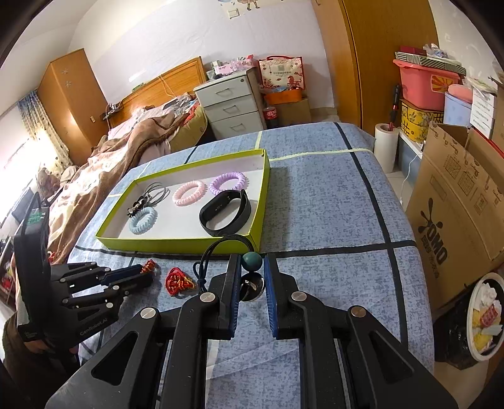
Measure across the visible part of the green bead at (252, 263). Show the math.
Real size: about 1.2 cm
Edges: (252, 251), (252, 271)
Size in pixels = 271 - 251 = 20 px
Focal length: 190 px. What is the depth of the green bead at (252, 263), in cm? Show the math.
Distance from the camera = focal length * real size / size in pixels = 190 * 1.2 / 20 = 11.4 cm
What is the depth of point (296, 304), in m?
0.073
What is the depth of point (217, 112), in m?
1.252
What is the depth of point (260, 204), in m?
0.198
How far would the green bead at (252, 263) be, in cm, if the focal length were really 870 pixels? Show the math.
Distance from the camera = focal length * real size / size in pixels = 870 * 1.2 / 20 = 52.2 cm
